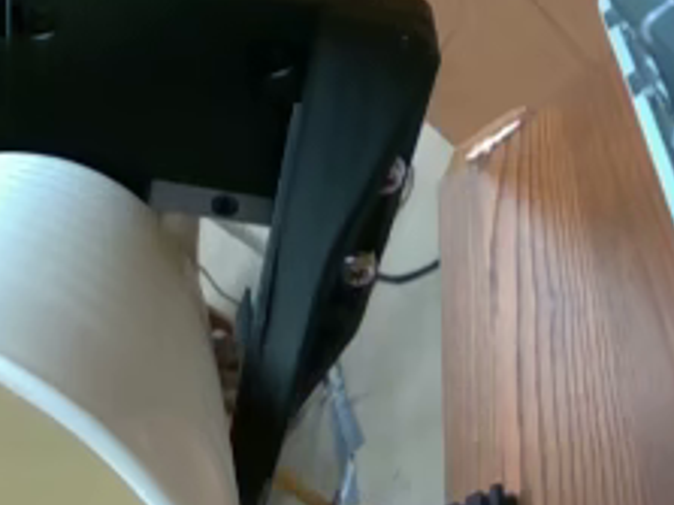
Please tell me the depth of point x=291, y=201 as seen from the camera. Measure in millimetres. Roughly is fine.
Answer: Looks like 138 millimeters.
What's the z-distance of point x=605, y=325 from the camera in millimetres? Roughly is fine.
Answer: The depth is 680 millimeters.
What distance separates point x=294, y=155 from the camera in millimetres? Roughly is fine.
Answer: 142 millimeters.
